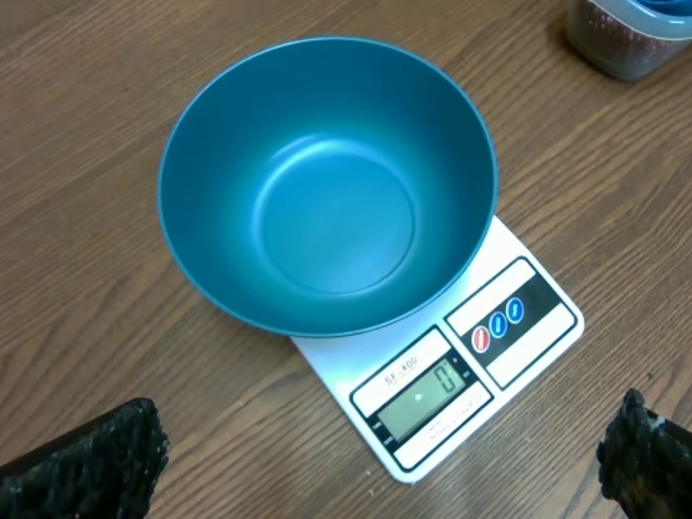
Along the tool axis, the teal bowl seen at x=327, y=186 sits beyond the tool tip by 8.6 in.
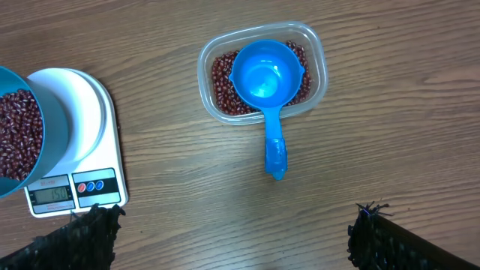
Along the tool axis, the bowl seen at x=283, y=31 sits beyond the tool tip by 10.5 in.
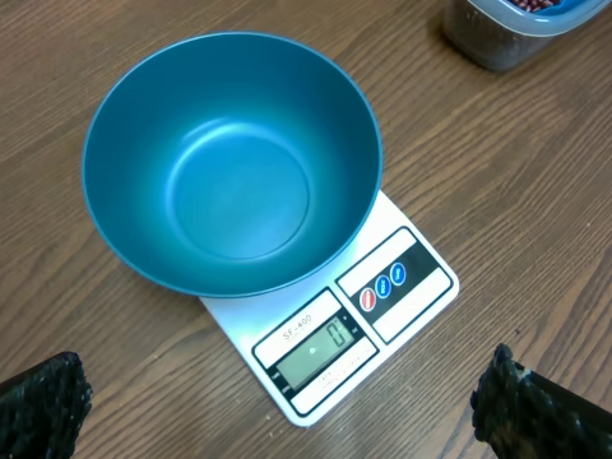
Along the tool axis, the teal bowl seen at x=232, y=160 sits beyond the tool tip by 8.7 in.
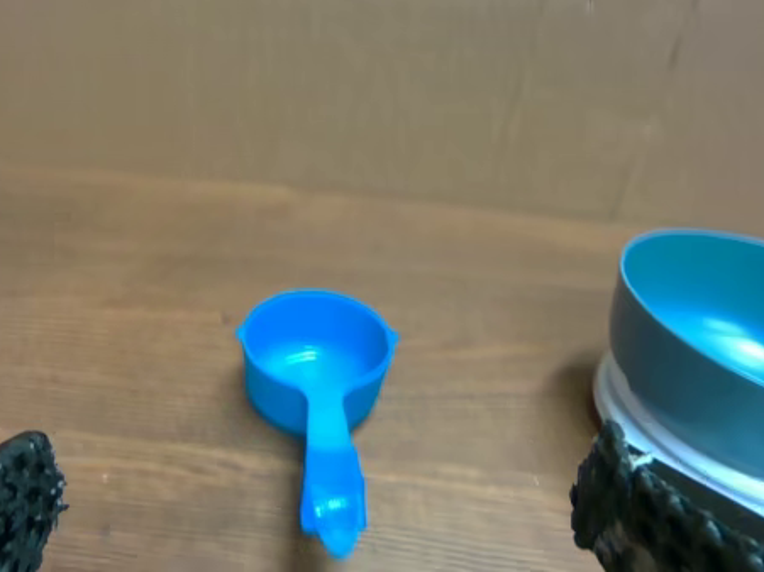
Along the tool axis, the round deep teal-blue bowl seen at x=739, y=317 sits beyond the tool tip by 9.3 in.
